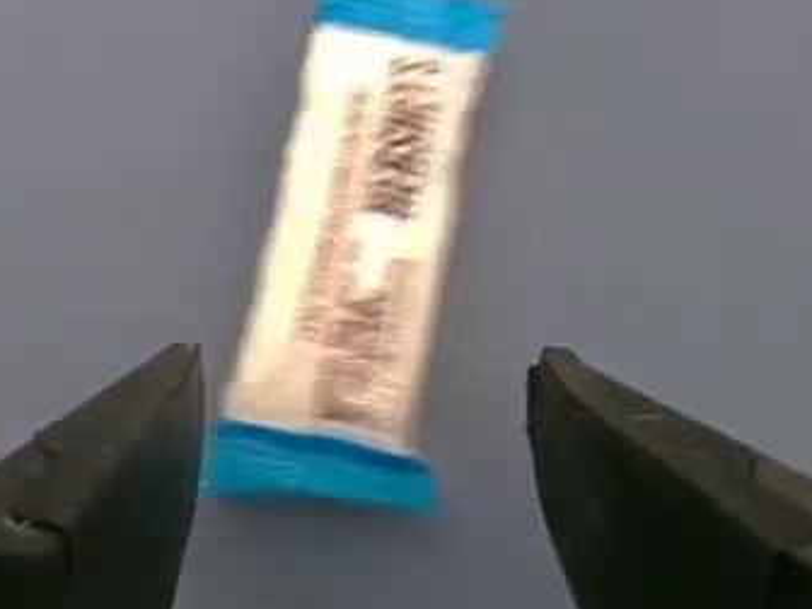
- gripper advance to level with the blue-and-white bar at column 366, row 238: 2.3cm
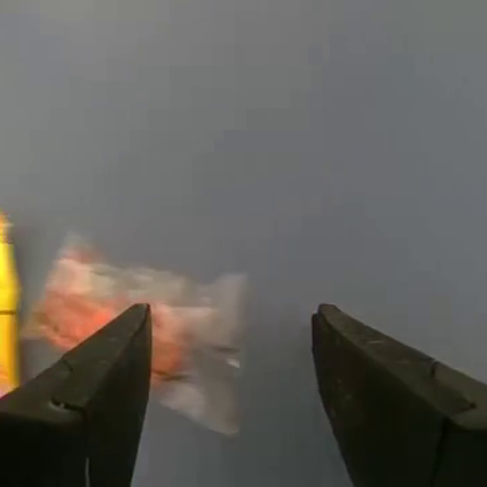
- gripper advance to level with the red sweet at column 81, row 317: 2.0cm
